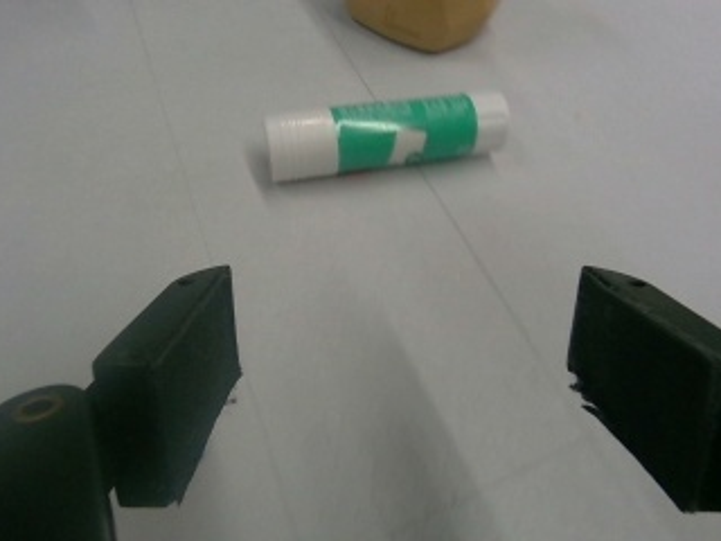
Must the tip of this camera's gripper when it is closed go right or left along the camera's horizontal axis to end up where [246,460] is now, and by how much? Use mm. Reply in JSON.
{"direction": "left", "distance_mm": 41}

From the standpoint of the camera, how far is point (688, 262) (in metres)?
0.19

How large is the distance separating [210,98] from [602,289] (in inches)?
7.50

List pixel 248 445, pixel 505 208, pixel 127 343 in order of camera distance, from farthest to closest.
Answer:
pixel 505 208 > pixel 248 445 > pixel 127 343

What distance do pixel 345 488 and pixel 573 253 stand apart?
121mm

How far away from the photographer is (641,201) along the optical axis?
20.5 centimetres

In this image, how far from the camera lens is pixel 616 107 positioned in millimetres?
237

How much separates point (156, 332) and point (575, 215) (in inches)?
6.90

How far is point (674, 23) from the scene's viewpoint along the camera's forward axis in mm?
282

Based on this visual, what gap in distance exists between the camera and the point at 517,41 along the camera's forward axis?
0.26 meters

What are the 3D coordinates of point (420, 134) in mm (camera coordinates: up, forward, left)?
(52, 187, -23)

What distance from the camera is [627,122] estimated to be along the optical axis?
0.761ft

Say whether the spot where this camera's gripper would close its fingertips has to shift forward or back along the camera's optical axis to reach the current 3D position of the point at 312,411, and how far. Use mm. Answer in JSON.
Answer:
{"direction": "forward", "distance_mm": 38}

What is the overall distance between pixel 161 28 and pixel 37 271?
0.474 feet

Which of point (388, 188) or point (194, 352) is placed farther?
point (388, 188)

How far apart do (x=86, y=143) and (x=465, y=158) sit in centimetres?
15.9

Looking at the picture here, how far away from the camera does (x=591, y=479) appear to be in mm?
146

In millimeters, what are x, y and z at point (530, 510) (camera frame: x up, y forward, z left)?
(-69, 140, -49)

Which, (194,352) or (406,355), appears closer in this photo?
(194,352)

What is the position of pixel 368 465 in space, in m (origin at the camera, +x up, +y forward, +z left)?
(-0.057, 0.143, -0.002)

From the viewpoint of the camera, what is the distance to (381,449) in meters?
0.15

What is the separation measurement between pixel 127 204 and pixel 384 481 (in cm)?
13.6

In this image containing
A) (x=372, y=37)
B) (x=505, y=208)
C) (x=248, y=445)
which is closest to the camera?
(x=248, y=445)

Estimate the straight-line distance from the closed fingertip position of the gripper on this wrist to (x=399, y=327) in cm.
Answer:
5.6

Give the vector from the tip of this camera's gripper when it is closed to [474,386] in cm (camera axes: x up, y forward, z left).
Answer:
(-3.1, 4.5, -2.8)

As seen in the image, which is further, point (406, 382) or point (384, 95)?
point (384, 95)

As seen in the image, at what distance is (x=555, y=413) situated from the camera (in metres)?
0.15
